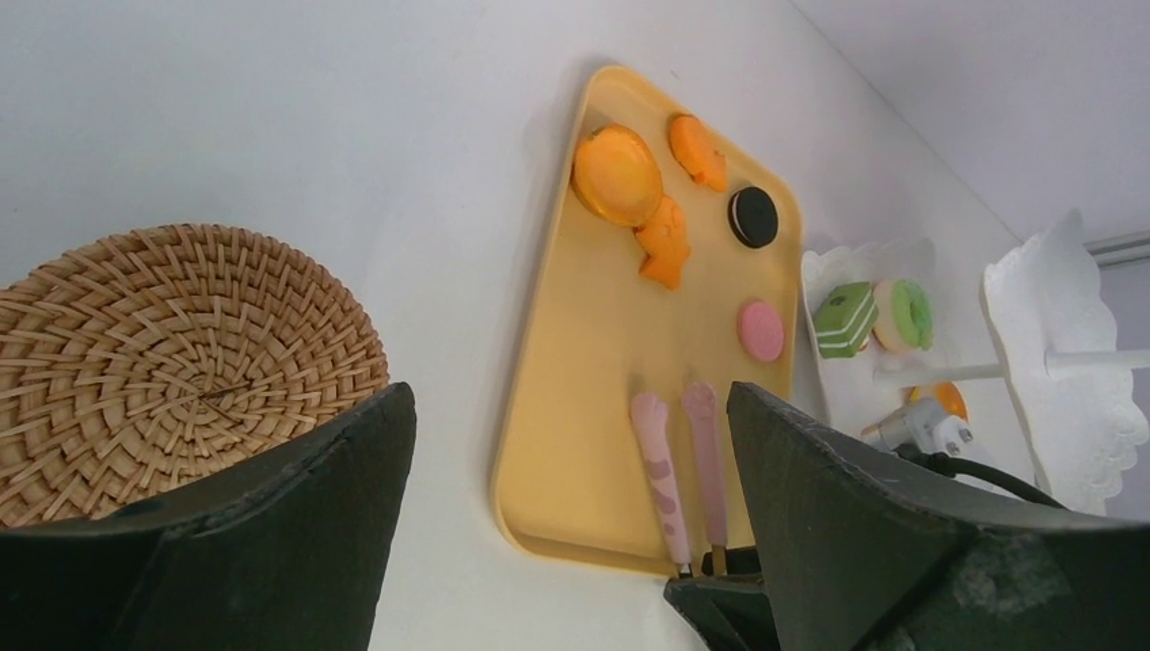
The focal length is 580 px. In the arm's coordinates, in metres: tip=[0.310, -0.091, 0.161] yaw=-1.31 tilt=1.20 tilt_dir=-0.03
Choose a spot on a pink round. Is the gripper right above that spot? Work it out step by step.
Pink round: pixel (761, 328)
Going straight down, the gripper lands at: (381, 426)
Error right in the picture ≈ 0.271 m
Error up in the picture ≈ 0.079 m
Picture right, in the arm's axes = (cos(yaw), sin(yaw)) = (cos(-1.31), sin(-1.31)) = (0.258, -0.966)
Picture up, in the arm's axes = (-sin(yaw), cos(yaw)) = (0.966, 0.258)
Move = error right × picture right + error up × picture up = 0.271 × (0.258, -0.966) + 0.079 × (0.966, 0.258) = (0.146, -0.241) m
New position = tip + move = (0.310, -0.091) + (0.146, -0.241) = (0.456, -0.332) m
Distance to move = √(0.146² + (-0.241)²) = 0.282 m
Lined up (within 0.02 m)? 0.282 ≥ 0.02, so no
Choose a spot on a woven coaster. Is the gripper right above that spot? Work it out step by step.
Woven coaster: pixel (149, 353)
Going straight down, the gripper lands at: (381, 426)
Error right in the picture ≈ -0.090 m
Error up in the picture ≈ 0.012 m
Picture right, in the arm's axes = (cos(yaw), sin(yaw)) = (cos(-1.31), sin(-1.31)) = (0.258, -0.966)
Picture up, in the arm's axes = (-sin(yaw), cos(yaw)) = (0.966, 0.258)
Move = error right × picture right + error up × picture up = -0.090 × (0.258, -0.966) + 0.012 × (0.966, 0.258) = (-0.012, 0.090) m
New position = tip + move = (0.310, -0.091) + (-0.012, 0.090) = (0.298, -0.001) m
Distance to move = √((-0.012)² + 0.090²) = 0.091 m
Lined up (within 0.02 m)? 0.091 ≥ 0.02, so no
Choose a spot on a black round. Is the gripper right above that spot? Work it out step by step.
Black round: pixel (753, 214)
Going straight down, the gripper lands at: (381, 426)
Error right in the picture ≈ 0.262 m
Error up in the picture ≈ 0.165 m
Picture right, in the arm's axes = (cos(yaw), sin(yaw)) = (cos(-1.31), sin(-1.31)) = (0.258, -0.966)
Picture up, in the arm's axes = (-sin(yaw), cos(yaw)) = (0.966, 0.258)
Move = error right × picture right + error up × picture up = 0.262 × (0.258, -0.966) + 0.165 × (0.966, 0.258) = (0.227, -0.211) m
New position = tip + move = (0.310, -0.091) + (0.227, -0.211) = (0.537, -0.302) m
Distance to move = √(0.227² + (-0.211)²) = 0.310 m
Lined up (within 0.02 m)? 0.310 ≥ 0.02, so no
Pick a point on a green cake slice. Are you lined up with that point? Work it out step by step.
Green cake slice: pixel (845, 318)
Going straight down, the gripper lands at: (381, 426)
Error right in the picture ≈ 0.347 m
Error up in the picture ≈ 0.093 m
Picture right, in the arm's axes = (cos(yaw), sin(yaw)) = (cos(-1.31), sin(-1.31)) = (0.258, -0.966)
Picture up, in the arm's axes = (-sin(yaw), cos(yaw)) = (0.966, 0.258)
Move = error right × picture right + error up × picture up = 0.347 × (0.258, -0.966) + 0.093 × (0.966, 0.258) = (0.179, -0.311) m
New position = tip + move = (0.310, -0.091) + (0.179, -0.311) = (0.489, -0.402) m
Distance to move = √(0.179² + (-0.311)²) = 0.359 m
Lined up (within 0.02 m)? 0.359 ≥ 0.02, so no
